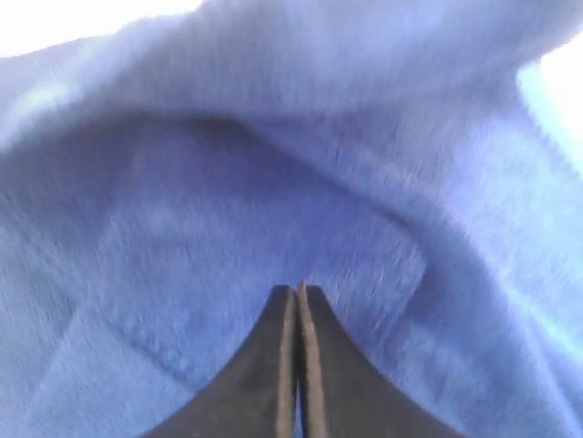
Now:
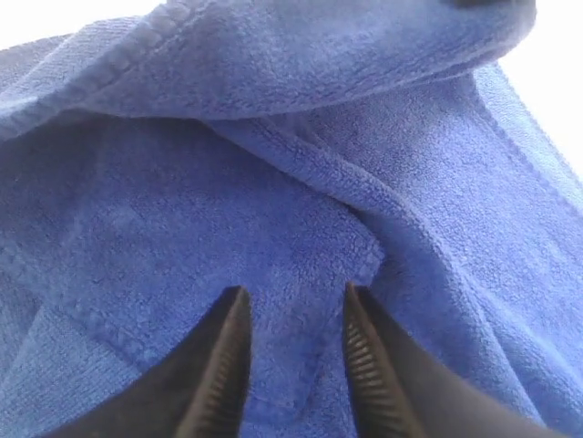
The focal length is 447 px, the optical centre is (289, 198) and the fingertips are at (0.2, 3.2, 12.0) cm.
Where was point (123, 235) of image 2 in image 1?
[160, 238]
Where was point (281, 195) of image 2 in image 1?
[320, 200]
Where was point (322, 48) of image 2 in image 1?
[374, 39]
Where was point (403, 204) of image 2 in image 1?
[446, 212]
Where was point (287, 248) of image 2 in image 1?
[325, 255]
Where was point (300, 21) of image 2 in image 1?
[351, 11]
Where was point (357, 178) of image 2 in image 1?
[400, 182]
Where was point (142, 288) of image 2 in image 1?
[178, 294]
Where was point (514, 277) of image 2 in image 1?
[559, 292]
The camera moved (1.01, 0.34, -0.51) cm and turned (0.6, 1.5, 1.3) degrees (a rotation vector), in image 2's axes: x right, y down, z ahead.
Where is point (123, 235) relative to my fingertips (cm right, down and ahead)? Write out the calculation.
Match in image 1: (160, 238)
Lens distortion: small
Corrected for the turn = (160, 238) rotated by (-0.6, -1.5, -1.3) degrees = (148, 246)
Disparity in x = 148 - 123 = 25 px
Pixels from centre = 148 - 289 = -141 px
Depth = (focal length * move right - pixels from centre * move ahead) / disparity = (447 * 1.01 - (-141) * (-0.51)) / 25 = (451.47 - 71.91) / 25 = 379.56 / 25 = 15.2 cm
Right of the camera = (x - centre x) * depth / focal length = (123 - 289) * 15.2 / 447 = -5.6 cm
Down from the camera = (y - centre y) * depth / focal length = (235 - 198) * 15.2 / 447 = 1.3 cm
Offset = (right, down, depth) - fingertips = (-5.6, 1.3, 15.2) - (0.2, 3.2, 12.0) = (-5.8, -1.9, 3.2) cm
Would the fingertips close on that exact spot? no
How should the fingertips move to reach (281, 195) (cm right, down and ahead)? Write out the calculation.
Match in image 1: (320, 200)
Lens distortion: small
Corrected for the turn = (320, 200) rotated by (-0.6, -1.5, -1.3) degrees = (308, 204)
Disparity in x = 308 - 281 = 27 px
Pixels from centre = 308 - 289 = 19 px
Depth = (focal length * move right - pixels from centre * move ahead) / disparity = (447 * 1.01 - 19 * (-0.51)) / 27 = (451.47 - (-9.69)) / 27 = 461.16 / 27 = 17.1 cm
Right of the camera = (x - centre x) * depth / focal length = (281 - 289) * 17.1 / 447 = -0.3 cm
Down from the camera = (y - centre y) * depth / focal length = (195 - 198) * 17.1 / 447 = -0.1 cm
Offset = (right, down, depth) - fingertips = (-0.3, -0.1, 17.1) - (0.2, 3.2, 12.0) = (-0.5, -3.3, 5.1) cm
Would the fingertips close on that exact spot? no
